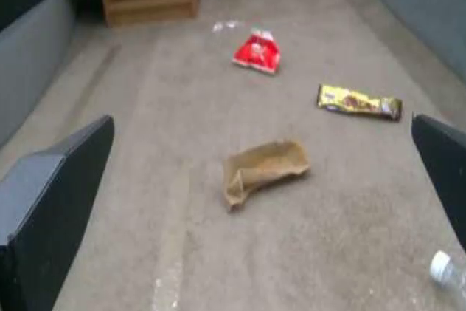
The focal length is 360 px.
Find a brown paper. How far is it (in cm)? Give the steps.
Position in the image: (263, 168)
Endpoints: (222, 187), (304, 147)
Size in pixels = √((304 - 222)² + (187 - 147)²) = 91 px
Actual size ≈ 17.7 cm
Depth = focal length × actual size / size in pixels = 360 × 17.7 / 91 = 70.0 cm
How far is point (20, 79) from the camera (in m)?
1.019
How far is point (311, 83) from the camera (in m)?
1.055
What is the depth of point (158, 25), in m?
1.588
